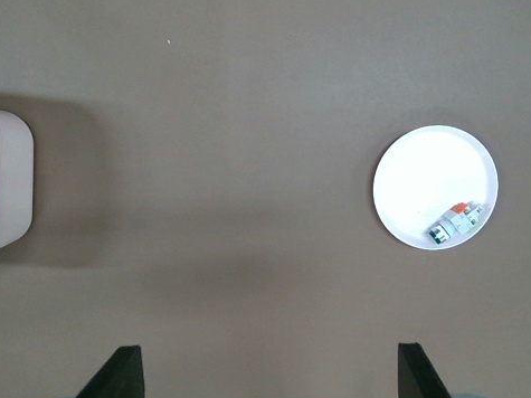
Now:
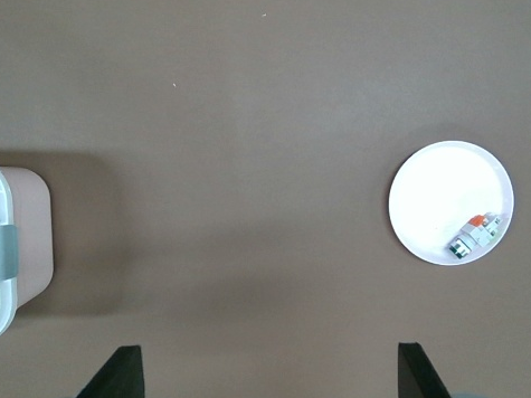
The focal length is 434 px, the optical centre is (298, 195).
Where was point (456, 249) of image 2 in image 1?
[436, 234]
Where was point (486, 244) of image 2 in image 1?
[466, 231]
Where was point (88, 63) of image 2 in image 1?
[82, 10]
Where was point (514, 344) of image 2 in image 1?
[482, 332]
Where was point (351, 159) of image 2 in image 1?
[341, 134]
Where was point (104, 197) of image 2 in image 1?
[88, 149]
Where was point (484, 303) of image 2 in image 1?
[458, 290]
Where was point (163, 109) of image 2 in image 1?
[156, 65]
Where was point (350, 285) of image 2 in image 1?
[328, 260]
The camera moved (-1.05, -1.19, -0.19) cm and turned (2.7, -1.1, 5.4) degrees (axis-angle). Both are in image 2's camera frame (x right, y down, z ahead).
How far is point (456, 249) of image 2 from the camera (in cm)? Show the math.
Match in image 1: (436, 234)
Lens distortion: small
Without the rotation = (436, 234) rotated by (-2.7, 1.1, -5.4) degrees = (450, 241)
Disparity in y = 241 - 249 = -8 px, too small to triangulate
Depth by eye ≈ 63.5 cm
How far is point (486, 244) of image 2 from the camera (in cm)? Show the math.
Match in image 1: (466, 231)
Lens distortion: small
Without the rotation = (466, 231) rotated by (-2.7, 1.1, -5.4) degrees = (480, 235)
Disparity in y = 235 - 244 = -9 px, too small to triangulate
Depth by eye ≈ 62.6 cm
